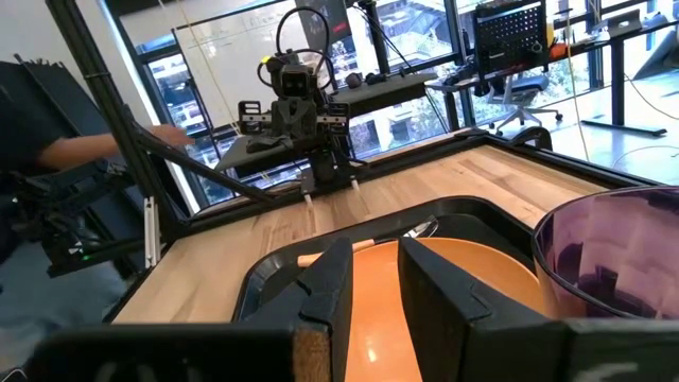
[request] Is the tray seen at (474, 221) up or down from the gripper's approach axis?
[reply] down
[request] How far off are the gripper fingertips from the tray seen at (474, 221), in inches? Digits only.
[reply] 16.2
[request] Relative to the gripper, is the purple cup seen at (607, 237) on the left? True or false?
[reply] False
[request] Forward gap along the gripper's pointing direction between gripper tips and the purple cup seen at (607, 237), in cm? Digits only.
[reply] 3.9
